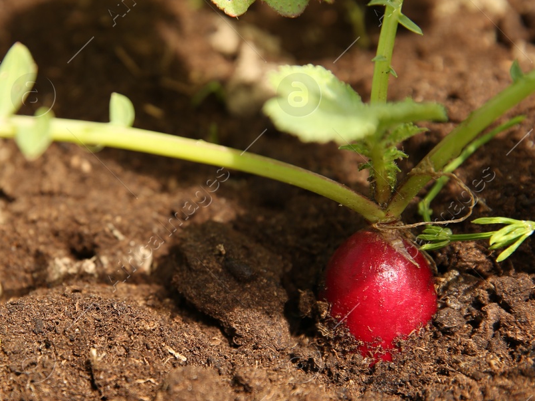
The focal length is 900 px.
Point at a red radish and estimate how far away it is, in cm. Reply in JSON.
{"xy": [379, 290], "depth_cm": 19.5}
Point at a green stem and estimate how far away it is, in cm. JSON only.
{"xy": [153, 148], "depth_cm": 17.7}
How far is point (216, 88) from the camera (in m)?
0.27
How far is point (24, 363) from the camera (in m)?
0.20
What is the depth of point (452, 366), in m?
0.19
